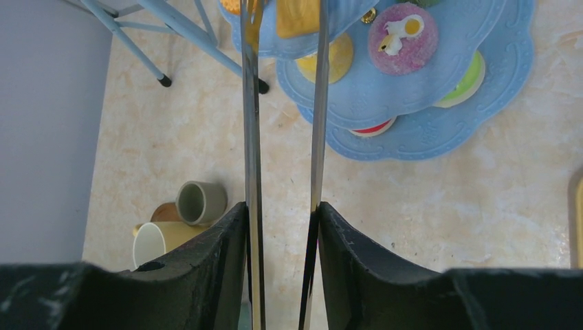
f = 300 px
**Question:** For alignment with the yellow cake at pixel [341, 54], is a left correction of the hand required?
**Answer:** No.

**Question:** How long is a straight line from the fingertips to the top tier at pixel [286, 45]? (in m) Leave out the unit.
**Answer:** 0.106

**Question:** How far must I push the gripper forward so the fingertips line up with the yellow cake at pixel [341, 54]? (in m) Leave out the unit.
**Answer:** 0.163

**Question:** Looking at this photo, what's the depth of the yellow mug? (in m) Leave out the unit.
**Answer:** 0.430

